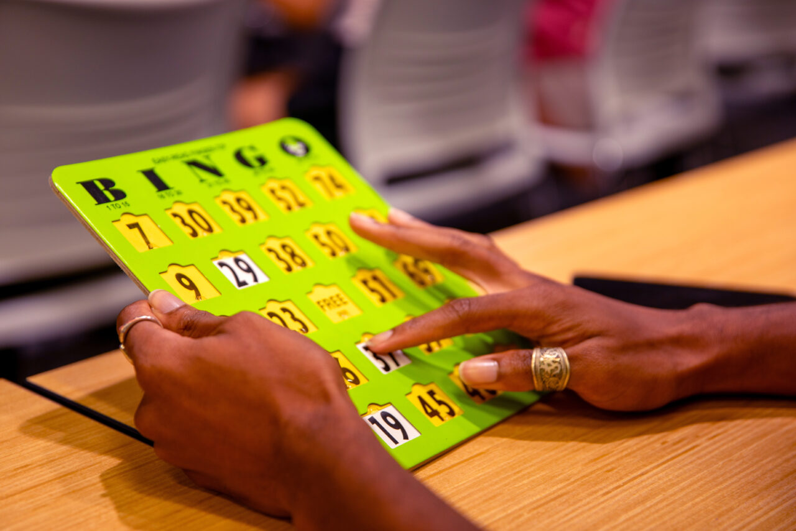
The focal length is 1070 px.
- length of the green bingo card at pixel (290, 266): 215 mm.
